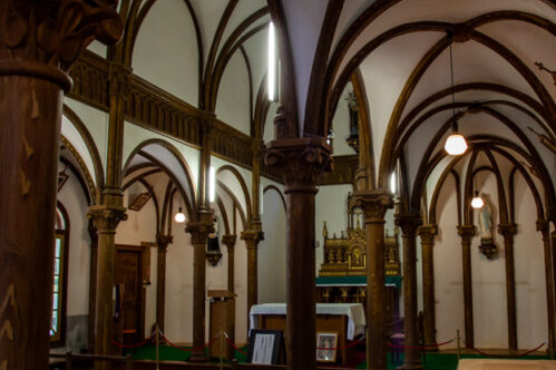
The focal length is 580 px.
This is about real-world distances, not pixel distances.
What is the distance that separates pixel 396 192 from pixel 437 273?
547 cm

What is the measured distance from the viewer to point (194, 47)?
13206 millimetres

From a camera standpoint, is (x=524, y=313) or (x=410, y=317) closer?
(x=410, y=317)

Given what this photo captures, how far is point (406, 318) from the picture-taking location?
12.4 meters

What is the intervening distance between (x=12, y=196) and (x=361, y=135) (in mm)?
8451

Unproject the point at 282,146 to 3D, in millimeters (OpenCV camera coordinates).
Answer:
(61, -402, 6082)

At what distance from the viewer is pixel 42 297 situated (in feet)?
8.89

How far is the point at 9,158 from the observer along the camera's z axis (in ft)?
8.94

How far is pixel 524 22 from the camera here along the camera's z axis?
8.37 metres

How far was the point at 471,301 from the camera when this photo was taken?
17511 millimetres

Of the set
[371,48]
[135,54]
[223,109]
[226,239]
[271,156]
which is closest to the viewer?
[271,156]

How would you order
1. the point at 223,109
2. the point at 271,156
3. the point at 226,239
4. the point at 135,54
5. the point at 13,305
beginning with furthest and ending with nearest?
the point at 226,239 → the point at 223,109 → the point at 135,54 → the point at 271,156 → the point at 13,305

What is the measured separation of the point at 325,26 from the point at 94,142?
19.0ft

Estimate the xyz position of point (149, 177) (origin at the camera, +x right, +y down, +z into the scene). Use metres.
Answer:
(-4.17, -0.24, 19.64)

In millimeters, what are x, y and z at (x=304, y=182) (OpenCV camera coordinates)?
(292, -30, 6038)

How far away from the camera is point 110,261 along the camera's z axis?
36.0 feet

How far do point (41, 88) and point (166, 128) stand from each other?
9625 millimetres

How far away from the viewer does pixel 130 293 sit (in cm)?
1867

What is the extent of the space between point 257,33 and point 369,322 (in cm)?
886

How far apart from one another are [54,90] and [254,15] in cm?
1110

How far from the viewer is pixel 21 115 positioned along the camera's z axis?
2.78m

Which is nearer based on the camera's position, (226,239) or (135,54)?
(135,54)

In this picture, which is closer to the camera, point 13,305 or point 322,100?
point 13,305
